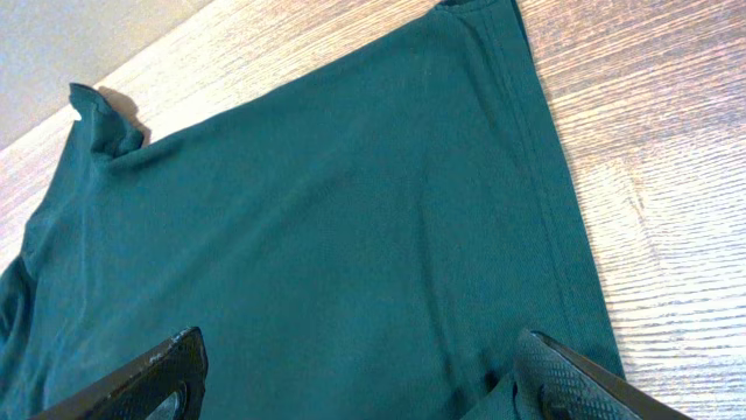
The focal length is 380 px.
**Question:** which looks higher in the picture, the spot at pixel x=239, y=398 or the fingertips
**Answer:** the fingertips

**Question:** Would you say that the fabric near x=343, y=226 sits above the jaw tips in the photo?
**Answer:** yes

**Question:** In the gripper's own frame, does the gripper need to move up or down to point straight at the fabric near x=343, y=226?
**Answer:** down

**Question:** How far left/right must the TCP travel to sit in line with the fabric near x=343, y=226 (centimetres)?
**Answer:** left: 2 centimetres

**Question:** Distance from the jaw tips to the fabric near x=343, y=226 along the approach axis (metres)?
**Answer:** about 0.16 metres

